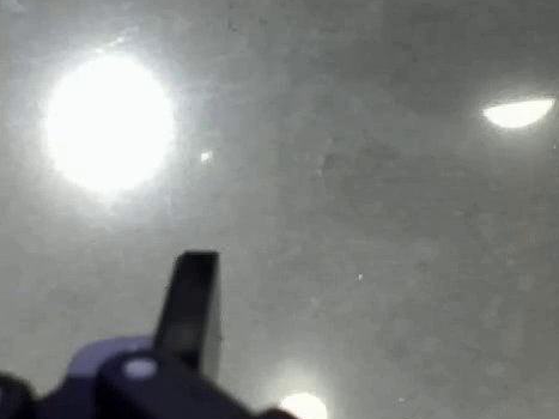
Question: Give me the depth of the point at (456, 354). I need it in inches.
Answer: 18.4 in

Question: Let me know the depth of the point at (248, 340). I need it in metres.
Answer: 0.455 m

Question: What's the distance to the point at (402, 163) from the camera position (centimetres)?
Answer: 42.6 cm

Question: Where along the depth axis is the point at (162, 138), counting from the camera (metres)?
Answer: 0.412 m

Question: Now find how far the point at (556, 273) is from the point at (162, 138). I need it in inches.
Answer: 8.4 in

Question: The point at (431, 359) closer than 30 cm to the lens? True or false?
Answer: false

